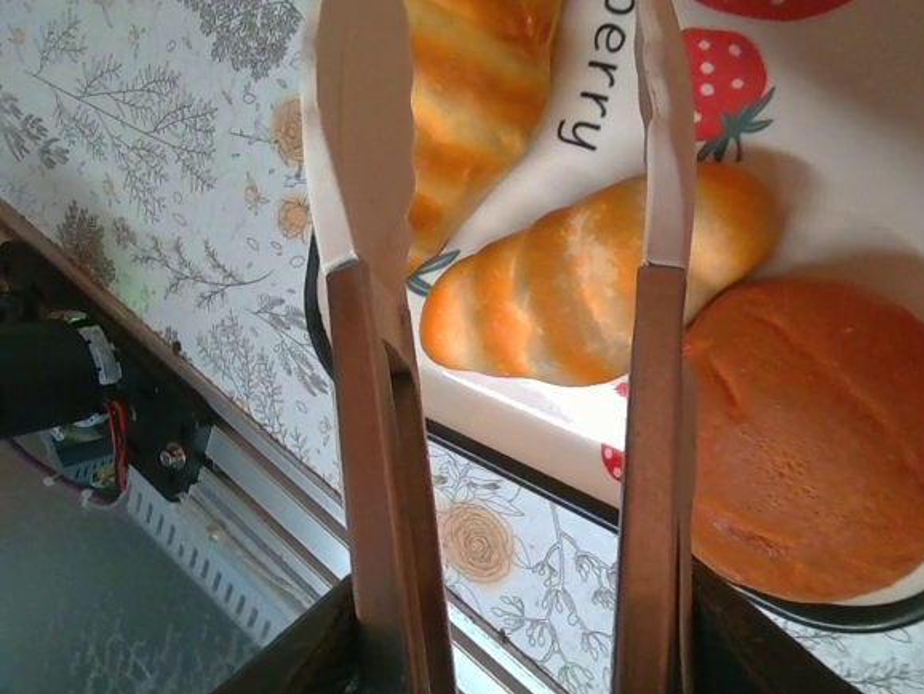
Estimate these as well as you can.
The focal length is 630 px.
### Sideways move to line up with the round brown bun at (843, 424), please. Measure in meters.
Right by 0.079 meters.

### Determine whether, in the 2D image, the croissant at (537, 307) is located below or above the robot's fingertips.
Above.

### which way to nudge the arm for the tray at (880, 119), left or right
Right.

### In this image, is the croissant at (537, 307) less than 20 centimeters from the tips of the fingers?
Yes.

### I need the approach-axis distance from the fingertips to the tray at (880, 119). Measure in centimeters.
Approximately 12.2 centimeters.

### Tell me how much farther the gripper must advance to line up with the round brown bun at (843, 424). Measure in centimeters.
Approximately 6.2 centimeters.

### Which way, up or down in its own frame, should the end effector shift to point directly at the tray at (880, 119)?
Up.

